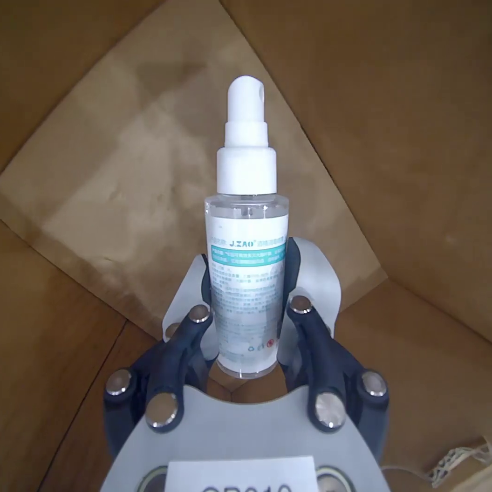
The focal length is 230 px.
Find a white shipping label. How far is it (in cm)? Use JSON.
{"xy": [245, 251], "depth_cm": 9.5}
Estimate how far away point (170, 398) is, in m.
0.059
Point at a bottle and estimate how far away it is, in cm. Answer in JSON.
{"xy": [245, 217], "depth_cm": 9.1}
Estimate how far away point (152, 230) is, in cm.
17.9
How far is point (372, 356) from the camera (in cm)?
20.2
